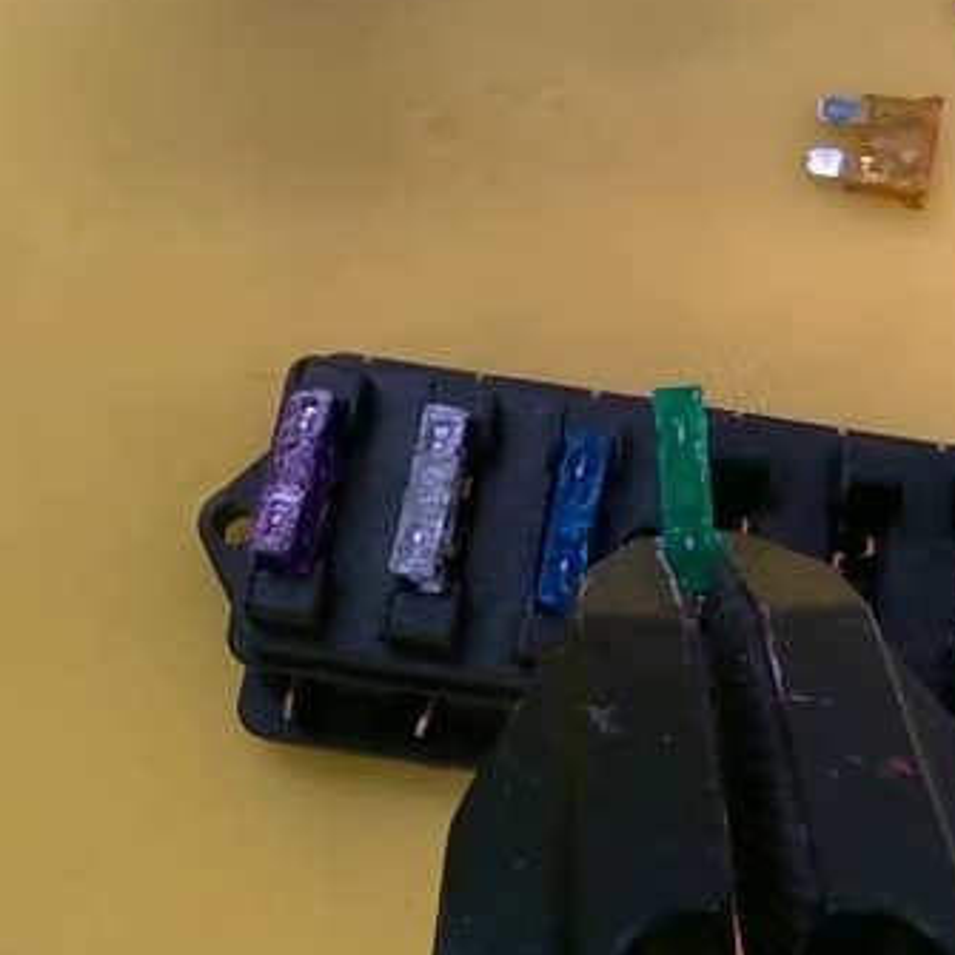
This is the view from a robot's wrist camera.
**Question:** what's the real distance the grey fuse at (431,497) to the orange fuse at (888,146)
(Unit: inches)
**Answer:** about 3.8 inches

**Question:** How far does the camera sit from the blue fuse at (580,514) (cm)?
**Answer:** about 12.0 centimetres

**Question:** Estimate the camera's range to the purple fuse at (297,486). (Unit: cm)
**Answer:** about 11.8 centimetres

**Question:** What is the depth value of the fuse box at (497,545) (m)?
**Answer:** about 0.124 metres

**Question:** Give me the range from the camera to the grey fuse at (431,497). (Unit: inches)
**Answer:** about 4.7 inches

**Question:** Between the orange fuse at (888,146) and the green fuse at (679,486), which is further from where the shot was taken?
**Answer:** the orange fuse

